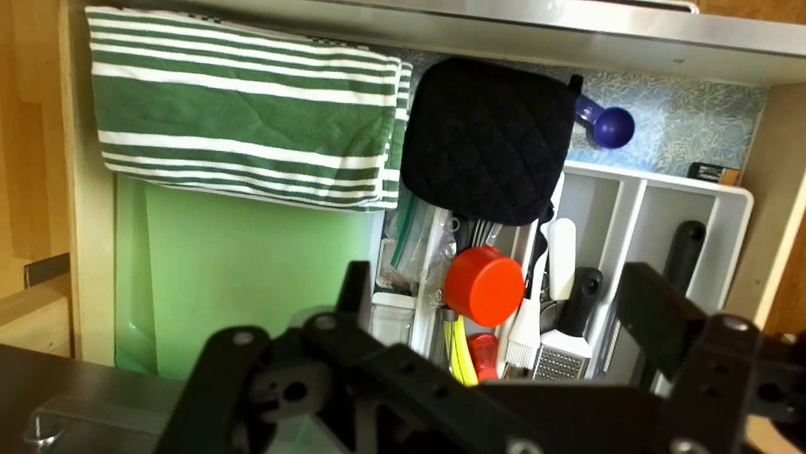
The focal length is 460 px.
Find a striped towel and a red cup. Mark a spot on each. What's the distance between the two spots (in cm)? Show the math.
Striped towel: pixel (245, 120), depth ≈ 48.0 cm
Red cup: pixel (483, 287), depth ≈ 51.8 cm
Difference across the image ≈ 31.0 cm
Depth difference = 51.8 - 48.0 = 3.8 cm
Distance = √(difference across the image² + depth difference²) = √(31.0² + 3.8²) = 31.2 cm
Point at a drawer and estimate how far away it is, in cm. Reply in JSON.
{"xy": [777, 195], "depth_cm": 44.4}
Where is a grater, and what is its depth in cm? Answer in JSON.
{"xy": [561, 361], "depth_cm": 59.2}
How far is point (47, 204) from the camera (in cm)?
123.4
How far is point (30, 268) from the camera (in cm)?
74.7
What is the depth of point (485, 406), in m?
0.078
